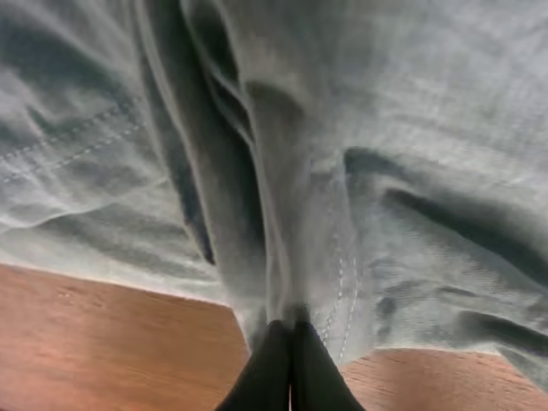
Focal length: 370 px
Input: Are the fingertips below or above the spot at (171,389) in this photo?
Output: above
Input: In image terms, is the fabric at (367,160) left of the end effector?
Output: no
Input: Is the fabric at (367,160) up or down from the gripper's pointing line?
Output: up
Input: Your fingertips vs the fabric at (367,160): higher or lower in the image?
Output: lower
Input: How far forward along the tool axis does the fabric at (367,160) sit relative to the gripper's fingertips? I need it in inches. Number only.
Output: 0.7
